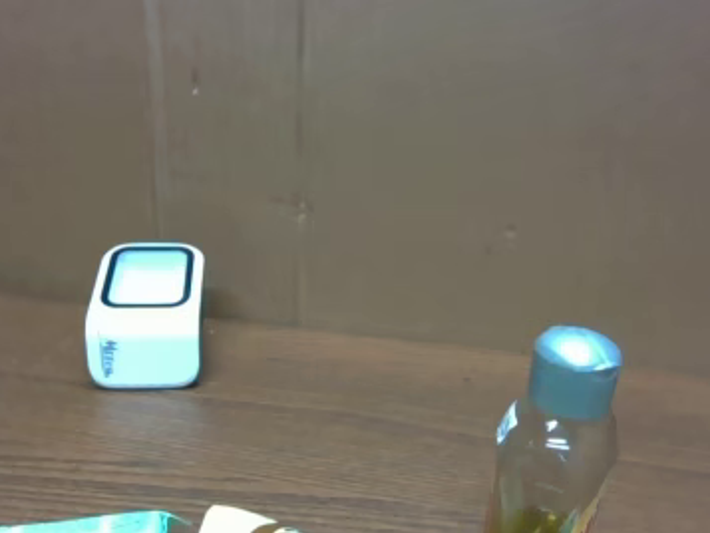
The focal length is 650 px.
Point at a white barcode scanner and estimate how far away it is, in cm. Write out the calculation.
Pixel: (146, 295)
Edges: (88, 314), (199, 318)
Apparent size = sqrt((199 - 88)**2 + (318 - 314)**2) = 111 px
Real size ~ 8.8 cm
Distance = focal length * real size / apparent size = 650 * 8.8 / 111 = 51.5 cm
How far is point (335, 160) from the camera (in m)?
0.57
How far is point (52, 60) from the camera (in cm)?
60.3
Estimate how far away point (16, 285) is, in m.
0.72
